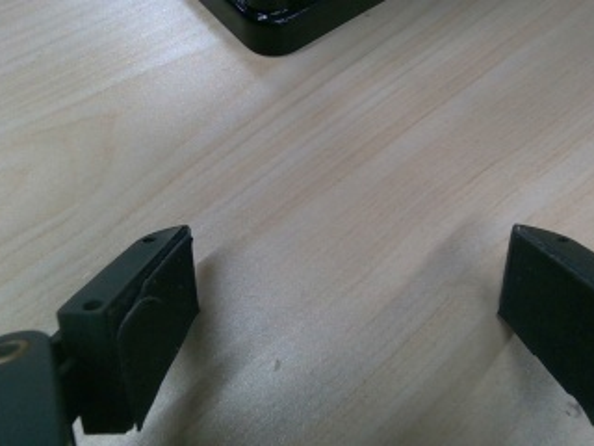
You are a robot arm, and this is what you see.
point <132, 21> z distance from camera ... 6 inches.
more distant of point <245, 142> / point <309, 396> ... Point <245, 142>.
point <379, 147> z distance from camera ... 5 inches.
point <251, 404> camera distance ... 4 inches.
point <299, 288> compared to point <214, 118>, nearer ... Point <299, 288>.
